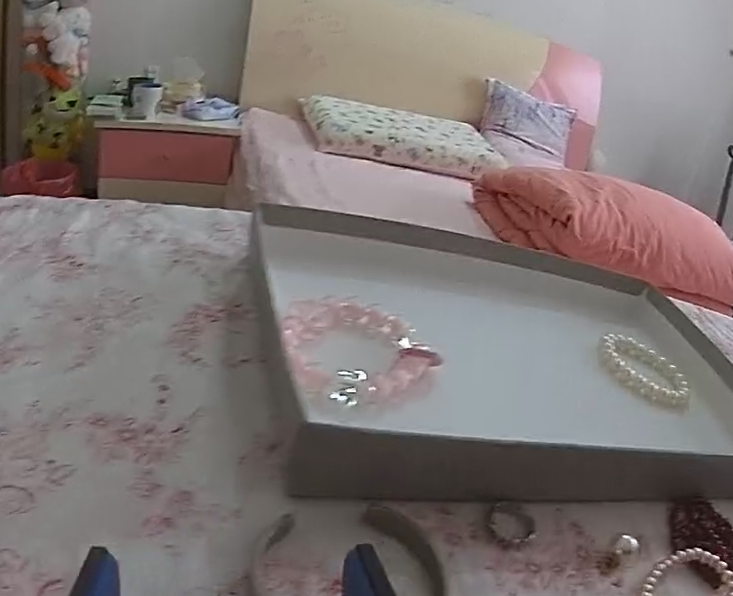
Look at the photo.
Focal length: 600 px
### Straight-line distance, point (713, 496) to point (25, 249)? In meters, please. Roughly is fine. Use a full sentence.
The 3D distance between point (713, 496) and point (25, 249) comes to 0.42 m.

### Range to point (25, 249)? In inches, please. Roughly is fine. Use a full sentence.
Point (25, 249) sits 13 in from the camera.

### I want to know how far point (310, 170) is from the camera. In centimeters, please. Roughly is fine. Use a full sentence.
The estimated depth of point (310, 170) from the camera is 163 cm.

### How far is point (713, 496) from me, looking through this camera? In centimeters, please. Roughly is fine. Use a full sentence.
Seen from the camera, point (713, 496) lies at a depth of 27 cm.

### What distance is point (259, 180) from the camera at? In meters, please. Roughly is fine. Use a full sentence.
The range from the camera to point (259, 180) is 1.55 m.

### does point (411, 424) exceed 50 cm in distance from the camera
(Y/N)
N.

